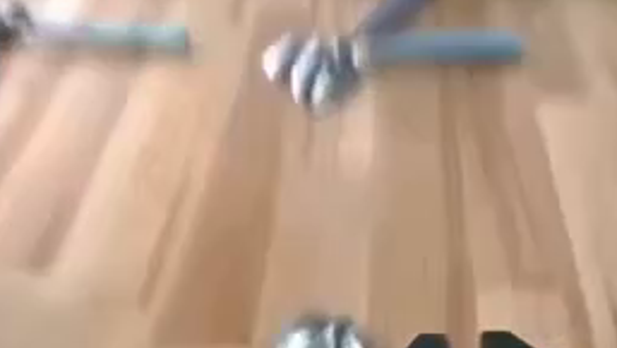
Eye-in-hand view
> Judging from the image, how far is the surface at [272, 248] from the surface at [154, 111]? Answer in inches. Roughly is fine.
5
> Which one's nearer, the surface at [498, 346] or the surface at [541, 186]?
surface at [498, 346]
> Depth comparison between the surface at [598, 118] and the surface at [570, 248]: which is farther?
surface at [598, 118]
